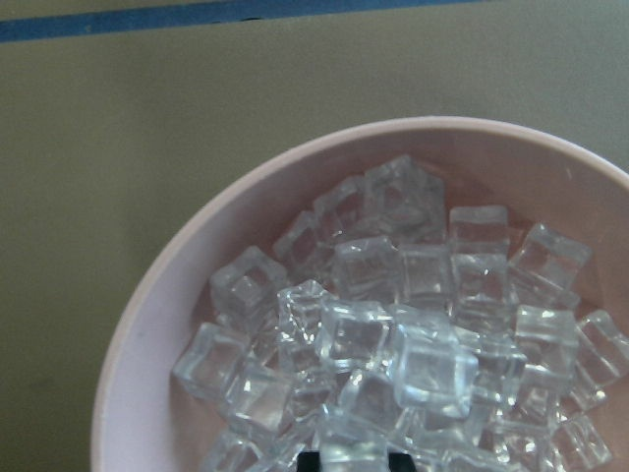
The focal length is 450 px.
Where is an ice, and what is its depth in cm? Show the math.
Position in the image: (208, 366)
Opposite edges: (191, 393), (230, 330)
Apparent size = √((230 - 191)² + (393 - 330)²) = 74 px
Real size ≈ 2.8 cm
Distance from the camera = focal length · real size / apparent size = 450 · 2.8 / 74 = 17.0 cm
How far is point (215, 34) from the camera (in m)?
0.220
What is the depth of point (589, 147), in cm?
23.1
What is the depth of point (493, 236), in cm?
17.8
